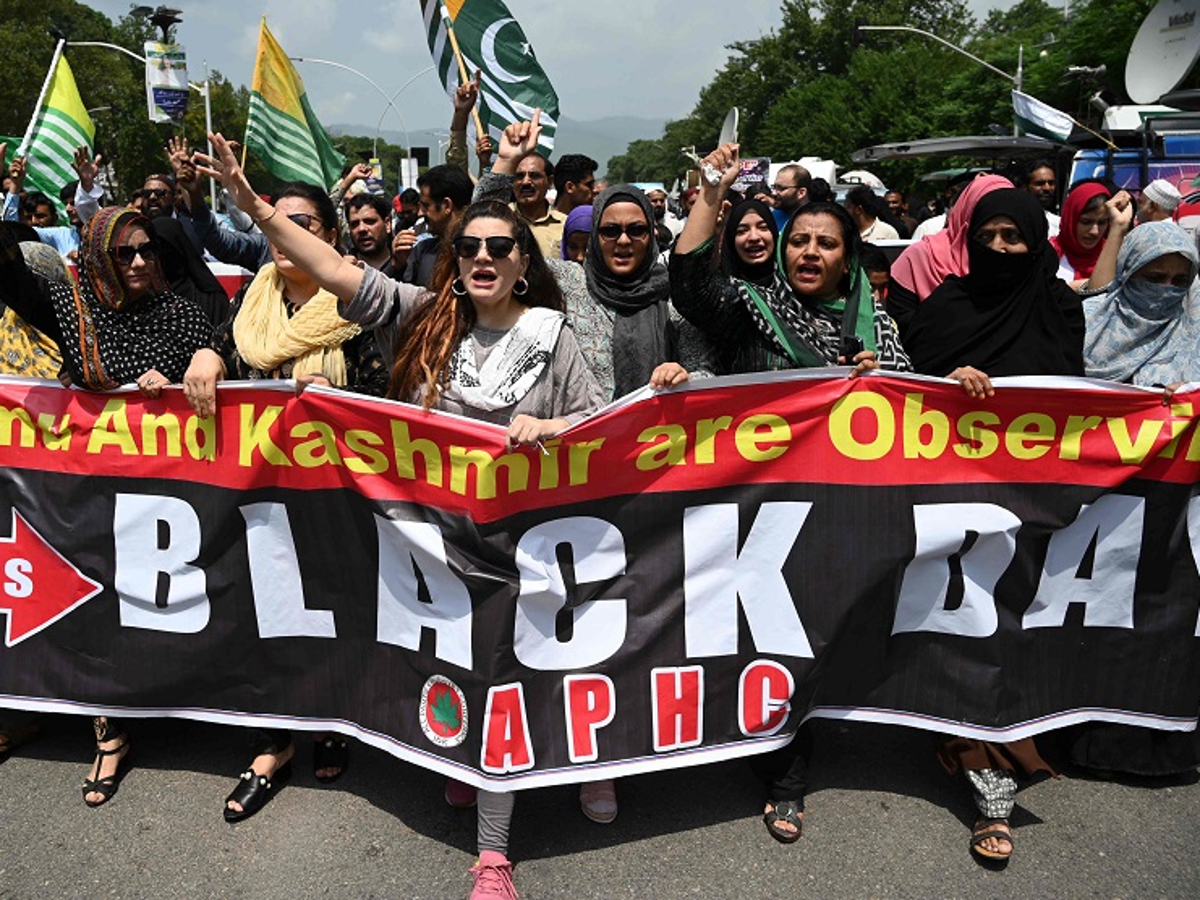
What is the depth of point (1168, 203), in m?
5.027
